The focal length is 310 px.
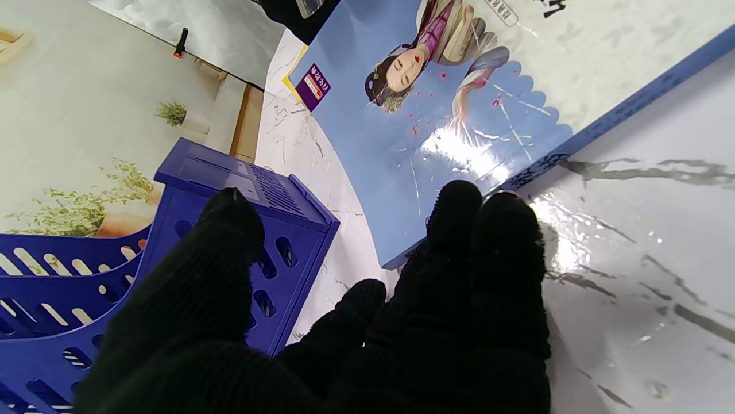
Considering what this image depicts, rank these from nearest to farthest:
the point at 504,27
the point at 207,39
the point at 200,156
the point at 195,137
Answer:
the point at 504,27
the point at 200,156
the point at 195,137
the point at 207,39

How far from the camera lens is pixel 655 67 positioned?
0.092m

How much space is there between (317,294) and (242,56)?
219.7cm

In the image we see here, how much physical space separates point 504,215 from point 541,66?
7.4 cm

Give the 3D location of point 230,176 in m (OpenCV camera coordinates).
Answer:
(-0.103, -0.033, 0.259)

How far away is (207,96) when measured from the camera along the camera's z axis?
961mm

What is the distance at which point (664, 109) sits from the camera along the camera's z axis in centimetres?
9.1

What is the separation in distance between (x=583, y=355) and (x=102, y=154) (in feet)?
2.828

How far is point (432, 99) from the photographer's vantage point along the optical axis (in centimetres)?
15.4

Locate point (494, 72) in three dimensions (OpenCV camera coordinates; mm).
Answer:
(59, -61, 132)

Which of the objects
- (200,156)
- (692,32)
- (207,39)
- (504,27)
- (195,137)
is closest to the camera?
(692,32)

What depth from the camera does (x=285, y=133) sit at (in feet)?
1.567

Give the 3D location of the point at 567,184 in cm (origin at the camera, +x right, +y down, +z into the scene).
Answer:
(7.4, -1.1, 10.9)

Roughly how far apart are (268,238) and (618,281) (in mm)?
199

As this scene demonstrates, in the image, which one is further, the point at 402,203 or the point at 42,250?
the point at 42,250

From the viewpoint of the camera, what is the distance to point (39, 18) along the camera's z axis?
759 mm

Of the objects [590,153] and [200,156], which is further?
[200,156]

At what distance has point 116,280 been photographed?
27.5 cm

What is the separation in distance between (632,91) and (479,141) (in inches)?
1.97

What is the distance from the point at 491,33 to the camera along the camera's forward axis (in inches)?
5.34

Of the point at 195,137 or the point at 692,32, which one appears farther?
the point at 195,137

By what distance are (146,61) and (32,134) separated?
399 millimetres

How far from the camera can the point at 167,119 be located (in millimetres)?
826
